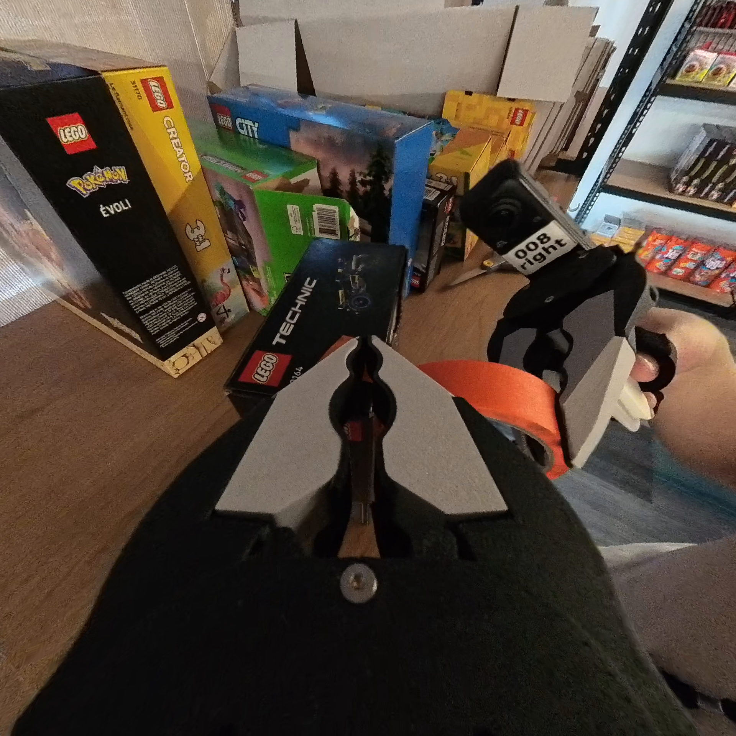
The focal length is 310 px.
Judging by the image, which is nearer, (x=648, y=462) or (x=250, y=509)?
(x=250, y=509)

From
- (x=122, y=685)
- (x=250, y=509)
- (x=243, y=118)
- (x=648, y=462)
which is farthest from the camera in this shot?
(x=648, y=462)

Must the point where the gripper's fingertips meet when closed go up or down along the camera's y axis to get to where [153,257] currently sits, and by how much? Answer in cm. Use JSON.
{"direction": "up", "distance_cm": 8.9}

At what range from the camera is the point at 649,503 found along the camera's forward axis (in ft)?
4.721

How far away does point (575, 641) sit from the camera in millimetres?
44

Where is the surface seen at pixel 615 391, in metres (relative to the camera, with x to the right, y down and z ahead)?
(0.110, 0.010, 0.137)

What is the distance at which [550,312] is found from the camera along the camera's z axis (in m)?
0.201

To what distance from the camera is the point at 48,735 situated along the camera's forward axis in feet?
0.128

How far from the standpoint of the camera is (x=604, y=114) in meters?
0.714

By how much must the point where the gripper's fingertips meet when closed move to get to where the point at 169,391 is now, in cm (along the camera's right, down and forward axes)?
(-23.2, 4.2, 20.9)

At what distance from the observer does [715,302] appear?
88.72 inches

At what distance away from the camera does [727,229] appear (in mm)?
2379

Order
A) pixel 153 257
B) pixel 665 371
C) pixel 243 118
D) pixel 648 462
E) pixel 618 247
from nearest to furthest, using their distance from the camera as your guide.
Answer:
pixel 665 371 → pixel 618 247 → pixel 153 257 → pixel 243 118 → pixel 648 462

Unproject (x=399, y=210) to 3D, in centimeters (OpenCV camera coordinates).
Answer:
(3.5, -17.4, 34.2)

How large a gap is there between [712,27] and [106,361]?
3.120 metres

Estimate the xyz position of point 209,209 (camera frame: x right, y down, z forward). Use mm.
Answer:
(-171, -171, 333)

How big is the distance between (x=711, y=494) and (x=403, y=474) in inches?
86.58

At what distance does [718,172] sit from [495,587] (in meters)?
3.071

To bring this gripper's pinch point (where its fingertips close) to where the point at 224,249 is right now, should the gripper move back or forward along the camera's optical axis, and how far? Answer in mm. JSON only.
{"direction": "forward", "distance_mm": 217}

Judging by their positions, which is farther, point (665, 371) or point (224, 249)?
point (224, 249)

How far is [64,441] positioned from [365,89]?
2.186 feet

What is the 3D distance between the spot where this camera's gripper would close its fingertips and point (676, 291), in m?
3.228

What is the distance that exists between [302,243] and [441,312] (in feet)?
0.770

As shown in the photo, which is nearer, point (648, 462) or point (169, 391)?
point (169, 391)

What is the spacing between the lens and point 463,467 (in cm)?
7.4

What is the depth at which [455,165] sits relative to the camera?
1.267 ft

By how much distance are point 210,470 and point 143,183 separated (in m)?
0.298
